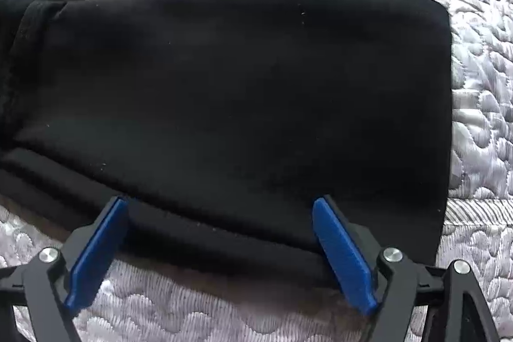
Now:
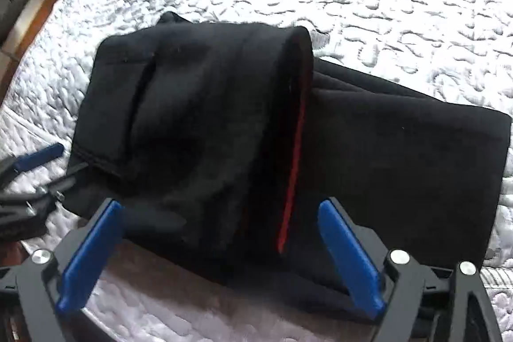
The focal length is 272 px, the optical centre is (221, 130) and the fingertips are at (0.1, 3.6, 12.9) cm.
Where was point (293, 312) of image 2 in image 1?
[203, 278]
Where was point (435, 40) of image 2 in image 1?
out of view
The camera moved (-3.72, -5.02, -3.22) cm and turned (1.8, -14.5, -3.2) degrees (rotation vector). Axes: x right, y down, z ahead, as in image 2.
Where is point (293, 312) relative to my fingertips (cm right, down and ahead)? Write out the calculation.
Match in image 1: (203, 278)
Lens distortion: too large to triangulate
Estimated depth ≈ 15.8 cm
Right of the camera ≈ 5.2 cm
Down from the camera ≈ 13.0 cm
From the fingertips = (right, down, depth) − fingertips = (5.2, 13.0, 15.8) − (0.1, 3.6, 12.9) = (5.1, 9.4, 2.9) cm
Would the fingertips close on that exact spot? no
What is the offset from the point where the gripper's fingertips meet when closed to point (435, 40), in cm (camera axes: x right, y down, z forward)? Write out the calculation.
Match in image 1: out of view, so can't triangulate
Estimated depth ≈ 16.9 cm
Right of the camera ≈ 18.3 cm
Down from the camera ≈ -7.7 cm
From the fingertips = (right, down, depth) − fingertips = (18.3, -7.7, 16.9) − (0.1, 3.6, 12.9) = (18.2, -11.3, 4.0) cm
Would the fingertips close on that exact spot? no
